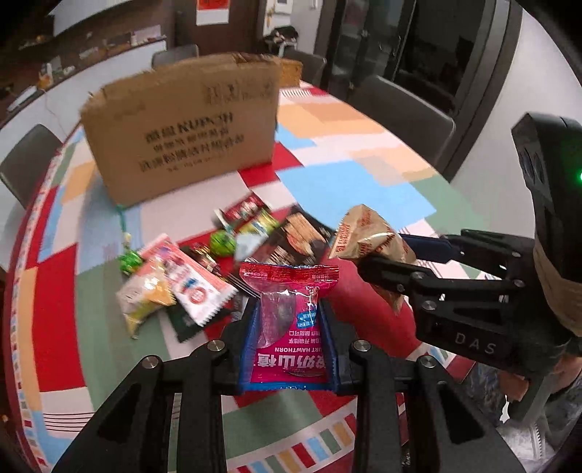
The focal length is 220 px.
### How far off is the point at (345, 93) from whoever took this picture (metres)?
1.551 metres

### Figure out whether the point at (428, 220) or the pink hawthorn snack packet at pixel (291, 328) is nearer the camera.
the pink hawthorn snack packet at pixel (291, 328)

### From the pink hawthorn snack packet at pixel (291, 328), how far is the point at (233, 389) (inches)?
1.6 inches

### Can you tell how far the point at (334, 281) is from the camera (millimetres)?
122 millimetres

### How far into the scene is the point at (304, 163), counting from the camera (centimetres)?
33.0 centimetres

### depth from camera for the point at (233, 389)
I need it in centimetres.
6.1 centimetres

